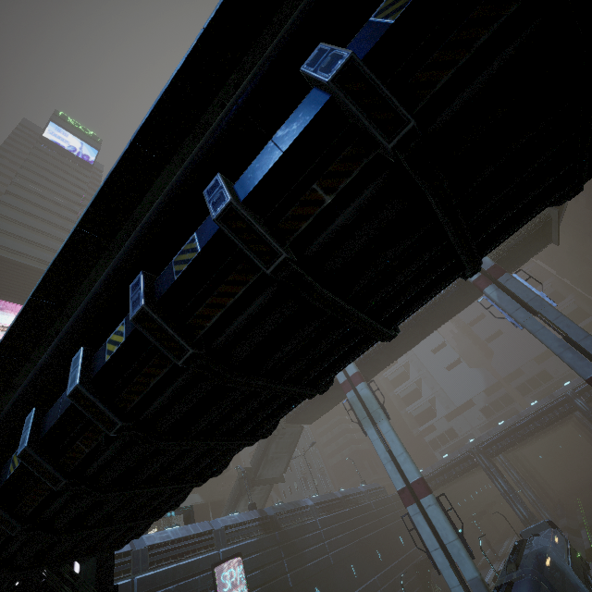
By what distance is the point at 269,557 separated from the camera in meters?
23.3

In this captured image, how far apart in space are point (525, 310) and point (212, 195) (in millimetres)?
24345

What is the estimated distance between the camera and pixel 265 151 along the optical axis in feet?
8.54

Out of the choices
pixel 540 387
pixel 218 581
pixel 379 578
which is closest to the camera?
pixel 218 581

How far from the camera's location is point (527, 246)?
24688mm

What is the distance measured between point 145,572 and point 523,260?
36.0 metres

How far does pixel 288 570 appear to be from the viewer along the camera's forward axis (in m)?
23.7

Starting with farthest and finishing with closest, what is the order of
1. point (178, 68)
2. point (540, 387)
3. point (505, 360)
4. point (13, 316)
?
point (505, 360) → point (540, 387) → point (13, 316) → point (178, 68)

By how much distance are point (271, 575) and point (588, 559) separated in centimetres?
3141

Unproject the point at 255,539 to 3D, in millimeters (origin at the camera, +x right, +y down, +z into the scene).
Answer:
(-3190, 19325, 23469)

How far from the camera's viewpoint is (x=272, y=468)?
109ft

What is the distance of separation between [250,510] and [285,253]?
33.6 meters

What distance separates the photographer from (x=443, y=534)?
19031 mm

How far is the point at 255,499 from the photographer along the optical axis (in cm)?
3381

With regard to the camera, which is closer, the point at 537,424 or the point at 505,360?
the point at 537,424

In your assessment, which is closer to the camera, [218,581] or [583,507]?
[218,581]

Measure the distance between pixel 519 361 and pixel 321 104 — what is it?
9146 centimetres

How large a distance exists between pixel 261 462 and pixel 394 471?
615 inches

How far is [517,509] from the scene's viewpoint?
121 ft

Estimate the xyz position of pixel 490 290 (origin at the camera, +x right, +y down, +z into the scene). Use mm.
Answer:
(14585, -381, 22172)

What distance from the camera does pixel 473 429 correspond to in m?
74.2

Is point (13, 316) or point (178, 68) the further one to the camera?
point (13, 316)

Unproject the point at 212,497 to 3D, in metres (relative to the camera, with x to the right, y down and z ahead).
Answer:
(-12.48, 29.99, 44.12)
